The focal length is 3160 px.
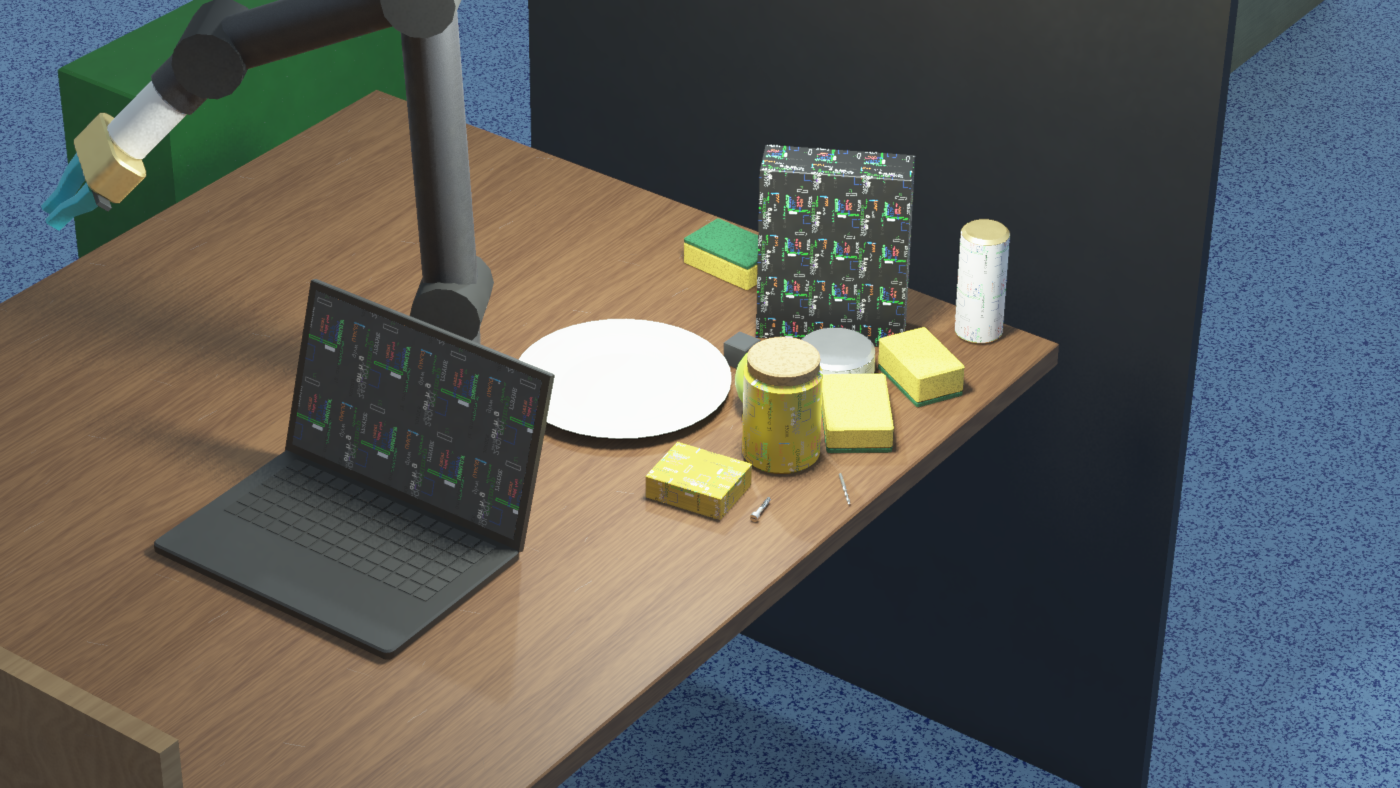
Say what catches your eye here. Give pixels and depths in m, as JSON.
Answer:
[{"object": "cube", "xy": [738, 348], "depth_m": 3.445}, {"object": "plate", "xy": [629, 377], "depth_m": 3.438}]

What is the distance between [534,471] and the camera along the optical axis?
312.9 cm

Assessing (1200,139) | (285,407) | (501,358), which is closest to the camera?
(501,358)

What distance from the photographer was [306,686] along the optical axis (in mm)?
2990

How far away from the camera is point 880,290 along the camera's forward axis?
346.2 cm

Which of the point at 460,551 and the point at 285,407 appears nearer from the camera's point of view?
the point at 460,551

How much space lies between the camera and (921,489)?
13.755 ft

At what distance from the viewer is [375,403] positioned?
322.2 centimetres

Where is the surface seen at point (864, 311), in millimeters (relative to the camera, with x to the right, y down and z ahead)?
(181, -91, 3479)

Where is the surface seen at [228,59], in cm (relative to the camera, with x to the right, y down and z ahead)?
(-48.3, -34.3, 324.0)

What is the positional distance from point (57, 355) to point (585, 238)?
62.9cm

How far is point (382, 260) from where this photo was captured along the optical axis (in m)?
3.647

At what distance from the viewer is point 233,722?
2944mm

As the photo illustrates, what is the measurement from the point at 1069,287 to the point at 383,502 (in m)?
1.052

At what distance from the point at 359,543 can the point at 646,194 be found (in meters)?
0.782

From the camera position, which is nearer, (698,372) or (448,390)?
(448,390)

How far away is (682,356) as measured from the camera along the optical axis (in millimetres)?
3464

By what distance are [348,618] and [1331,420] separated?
2.380 meters
